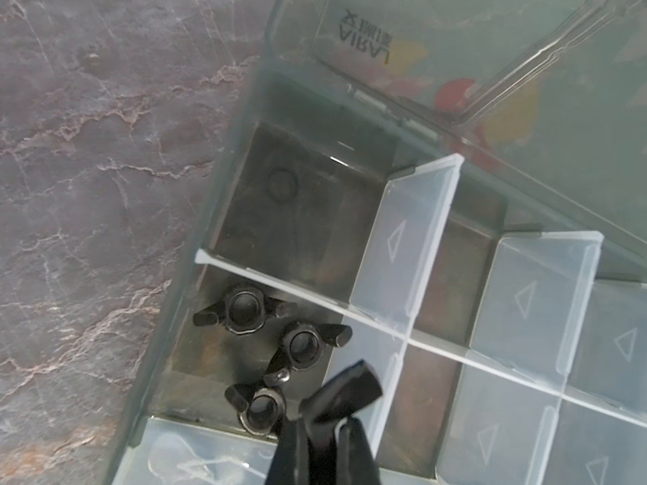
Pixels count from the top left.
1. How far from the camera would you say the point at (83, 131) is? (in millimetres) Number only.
145
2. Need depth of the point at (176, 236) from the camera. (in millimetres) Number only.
156
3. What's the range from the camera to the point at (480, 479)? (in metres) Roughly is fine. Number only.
0.18
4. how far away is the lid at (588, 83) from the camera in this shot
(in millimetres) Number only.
222
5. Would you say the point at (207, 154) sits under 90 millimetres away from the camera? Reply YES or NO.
NO
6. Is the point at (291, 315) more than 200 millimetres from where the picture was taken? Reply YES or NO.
NO
